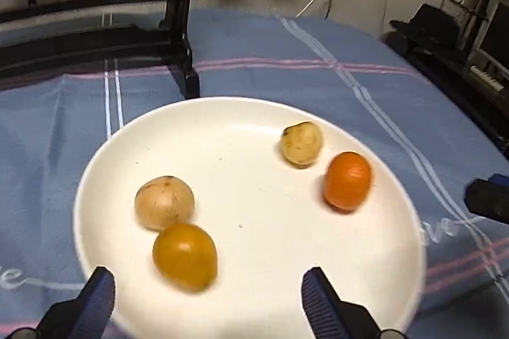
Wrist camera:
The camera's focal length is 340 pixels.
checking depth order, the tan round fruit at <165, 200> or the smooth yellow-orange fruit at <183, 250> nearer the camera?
smooth yellow-orange fruit

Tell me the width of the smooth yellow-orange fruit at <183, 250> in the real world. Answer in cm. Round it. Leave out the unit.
4

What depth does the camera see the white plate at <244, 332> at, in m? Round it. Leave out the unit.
0.19

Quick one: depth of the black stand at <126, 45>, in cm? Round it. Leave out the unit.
37

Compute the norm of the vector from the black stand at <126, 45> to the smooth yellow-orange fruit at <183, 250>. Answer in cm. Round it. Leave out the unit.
28

